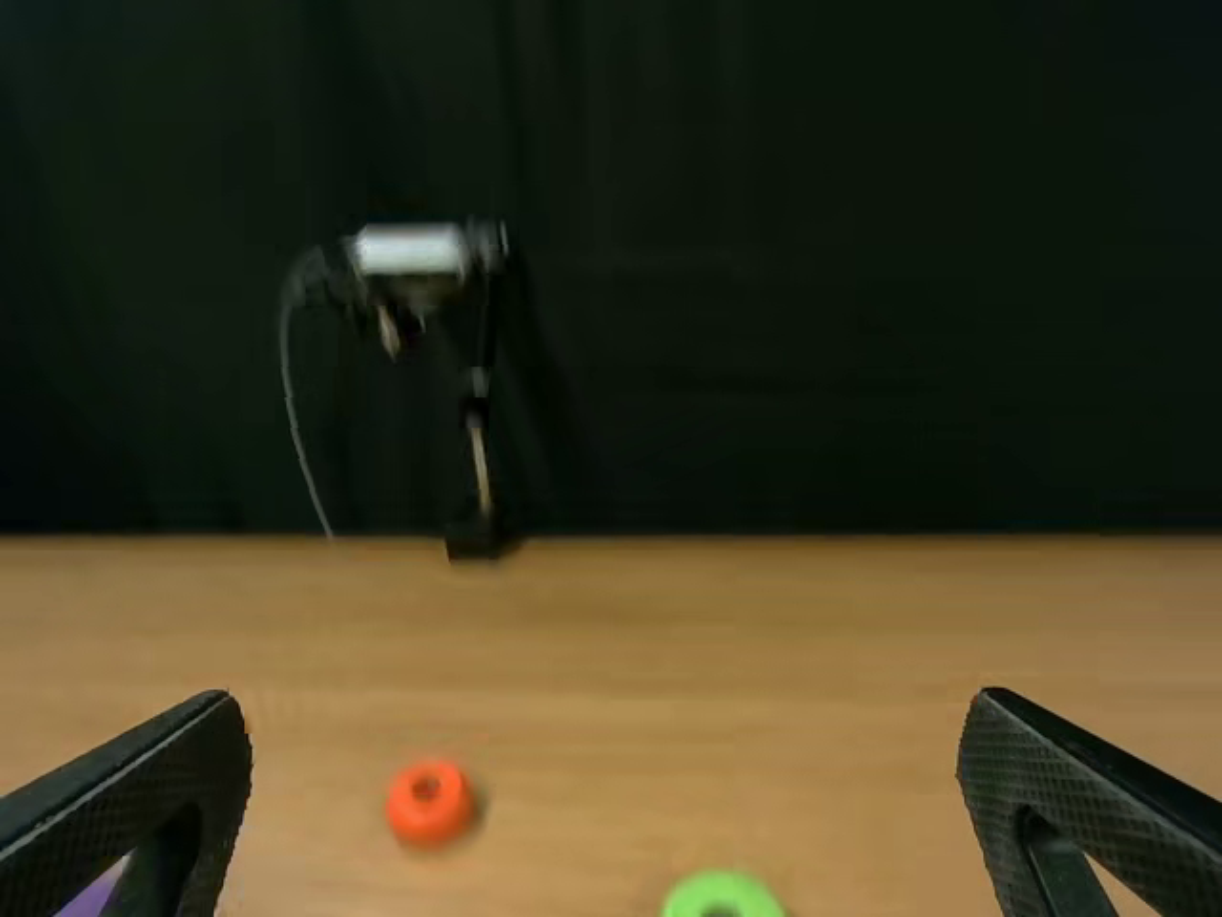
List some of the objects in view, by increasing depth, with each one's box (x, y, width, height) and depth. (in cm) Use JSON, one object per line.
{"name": "orange ring", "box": [386, 760, 89, 86], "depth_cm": 36.2}
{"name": "black curtain", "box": [0, 0, 1222, 531], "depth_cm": 67.1}

